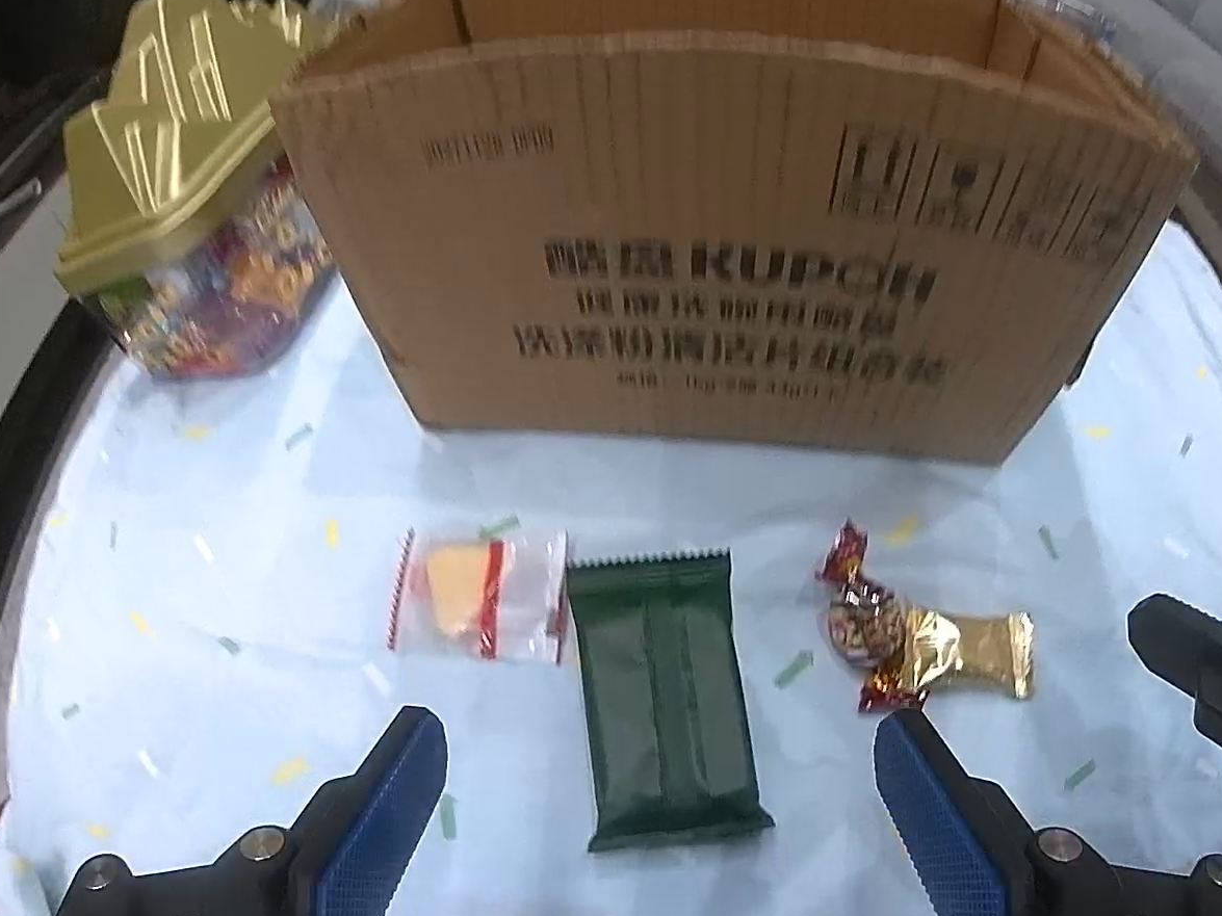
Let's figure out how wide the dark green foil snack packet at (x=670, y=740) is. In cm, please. 4.6
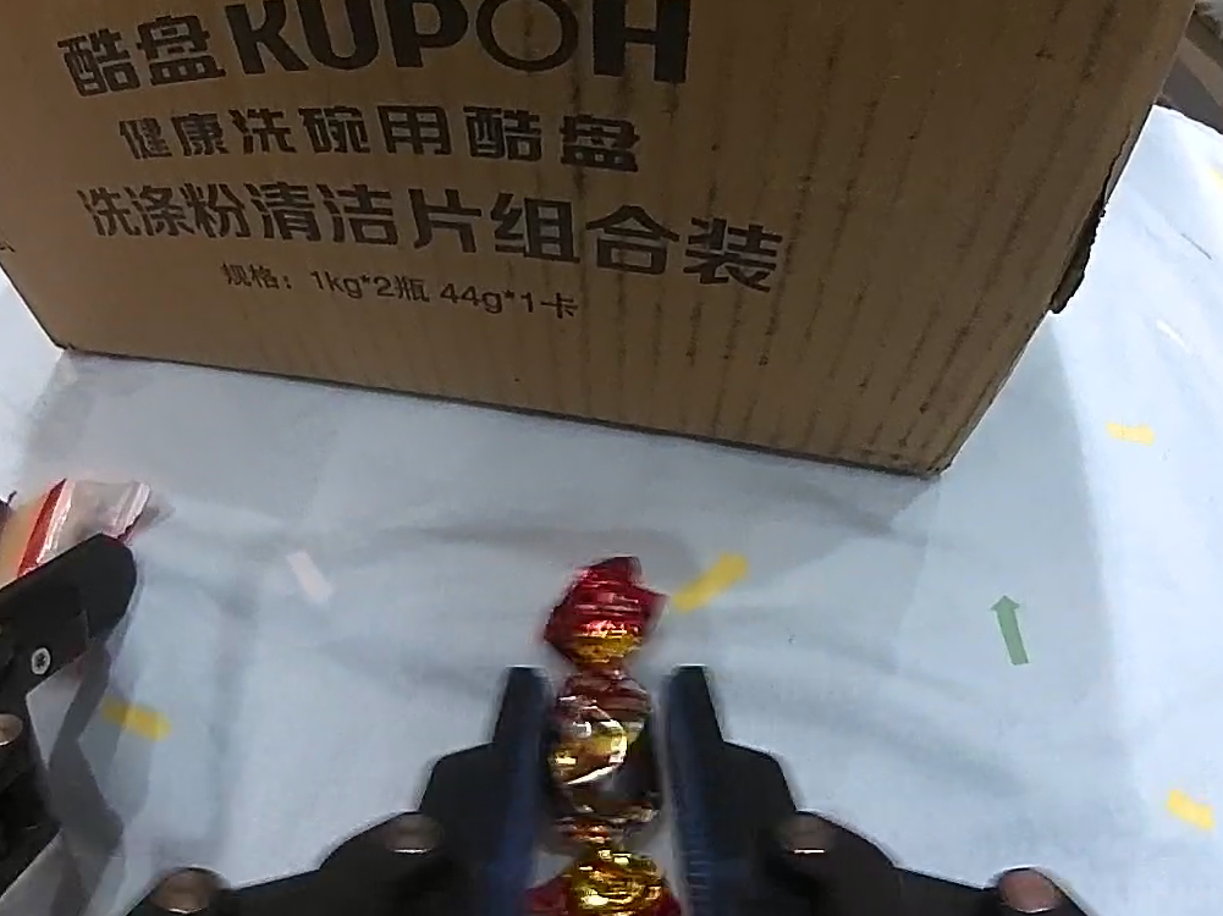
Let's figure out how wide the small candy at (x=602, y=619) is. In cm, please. 1.5
